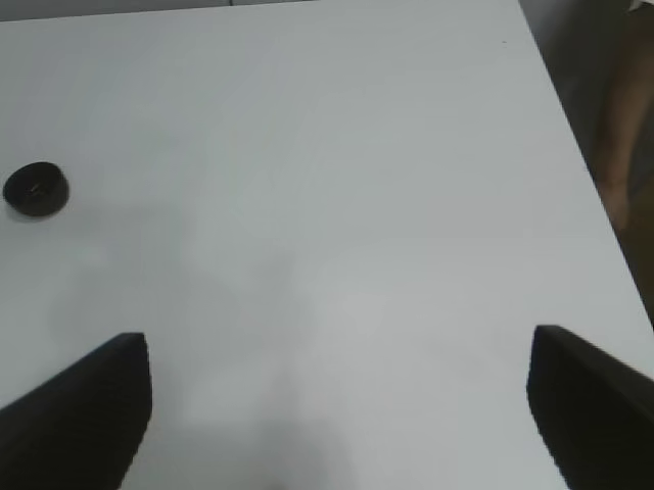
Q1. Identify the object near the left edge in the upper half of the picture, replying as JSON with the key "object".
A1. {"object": "small dark round object, like a cap or short cylinder"}

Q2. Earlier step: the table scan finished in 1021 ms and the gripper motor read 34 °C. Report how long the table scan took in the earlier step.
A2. The table scan took 1021 ms.

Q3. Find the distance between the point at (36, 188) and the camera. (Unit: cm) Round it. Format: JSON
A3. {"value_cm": 42}

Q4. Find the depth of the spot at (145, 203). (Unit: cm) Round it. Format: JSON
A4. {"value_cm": 43}

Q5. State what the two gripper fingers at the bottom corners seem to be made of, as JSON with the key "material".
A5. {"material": "black plastic or rubber"}

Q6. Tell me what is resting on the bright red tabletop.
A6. The tabletop is actually white or pale grey, not bright red, and a small dark round object rests on it.

